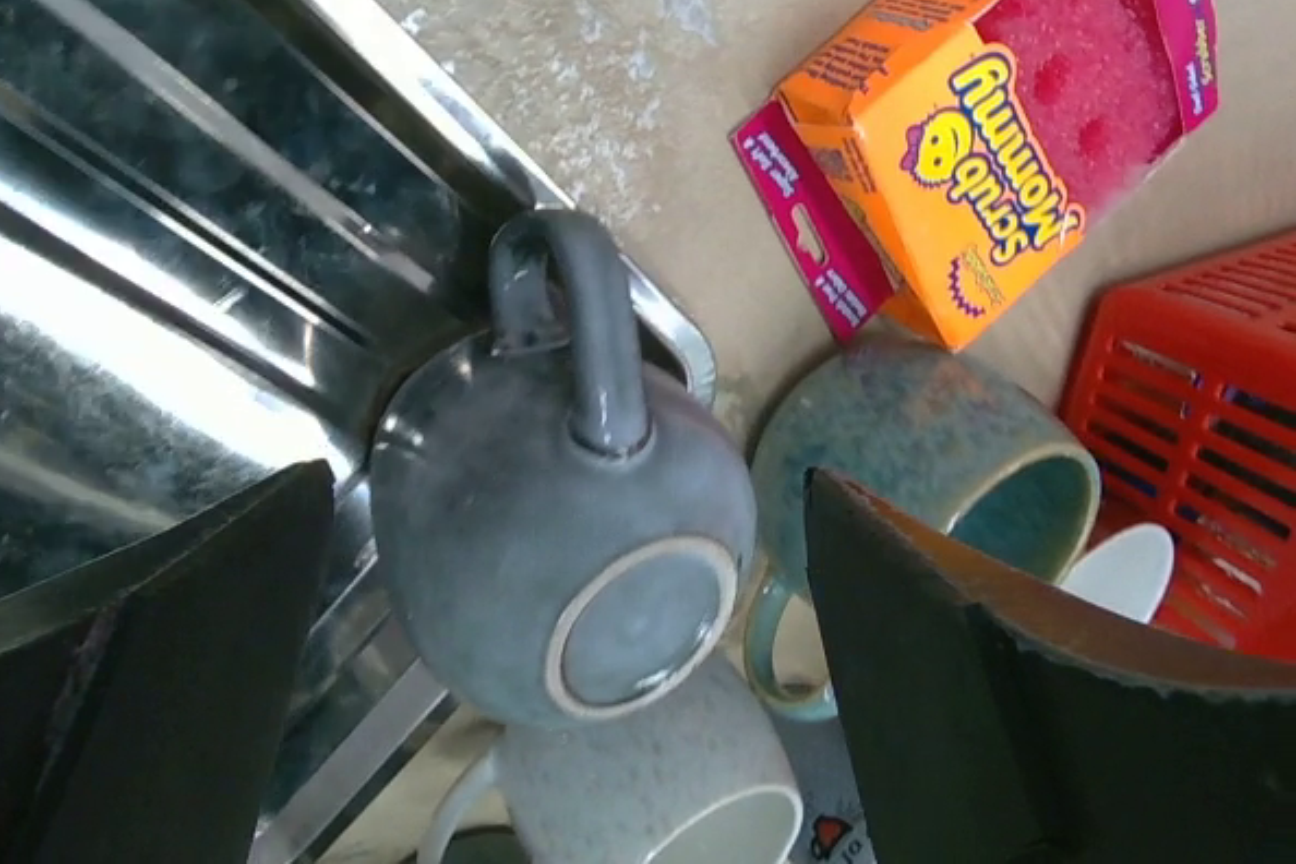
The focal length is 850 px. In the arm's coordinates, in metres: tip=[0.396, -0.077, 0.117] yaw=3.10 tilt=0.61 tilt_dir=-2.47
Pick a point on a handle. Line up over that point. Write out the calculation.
Handle: at (609, 422)
Going straight down, the gripper lands at: (401, 290)
Gap right in the picture ≈ 0.023 m
Gap up in the picture ≈ -0.007 m
Picture right, in the arm's axes = (cos(yaw), sin(yaw)) = (cos(3.10), sin(3.10)) = (-0.999, 0.042)
Picture up, in the arm's axes = (-sin(yaw), cos(yaw)) = (-0.042, -0.999)
Move = gap right × picture right + gap up × picture up = 0.023 × (-0.999, 0.042) + (-0.007) × (-0.042, -0.999) = (-0.023, 0.008) m
New position = tip + move = (0.396, -0.077) + (-0.023, 0.008) = (0.373, -0.069) m
Length of the move = √((-0.023)² + 0.008²) = 0.024 m
Lined up before the move (within 0.02 m)? 0.024 ≥ 0.02, so no
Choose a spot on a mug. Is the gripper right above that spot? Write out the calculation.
Mug: at (677, 782)
Going straight down, the gripper lands at: (401, 290)
Gap right in the picture ≈ 0.050 m
Gap up in the picture ≈ -0.144 m
Picture right, in the arm's axes = (cos(yaw), sin(yaw)) = (cos(3.10), sin(3.10)) = (-0.999, 0.042)
Picture up, in the arm's axes = (-sin(yaw), cos(yaw)) = (-0.042, -0.999)
Move = gap right × picture right + gap up × picture up = 0.050 × (-0.999, 0.042) + (-0.144) × (-0.042, -0.999) = (-0.044, 0.146) m
New position = tip + move = (0.396, -0.077) + (-0.044, 0.146) = (0.352, 0.069) m
Length of the move = √((-0.044)² + 0.146²) = 0.152 m
Lined up (within 0.02 m)? 0.152 ≥ 0.02, so no
